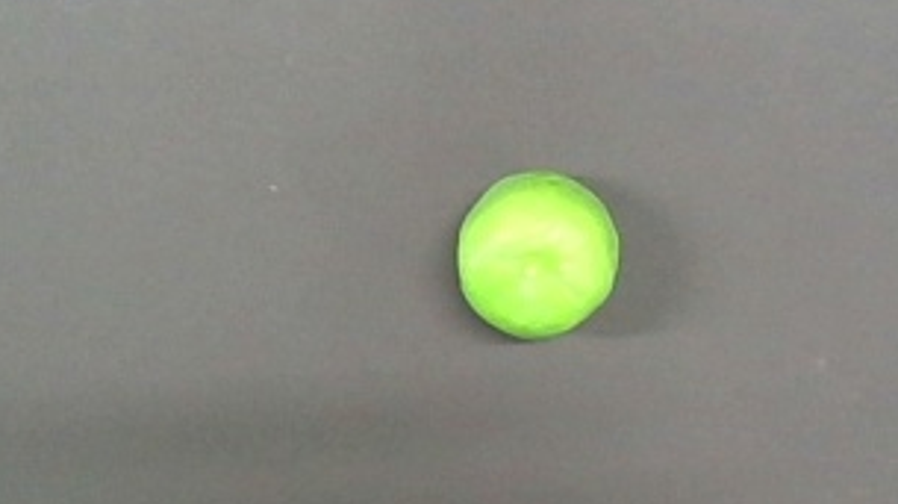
(1) Is the breadth of the apple smaller than 0.03 metres? Yes or no?
Solution: no
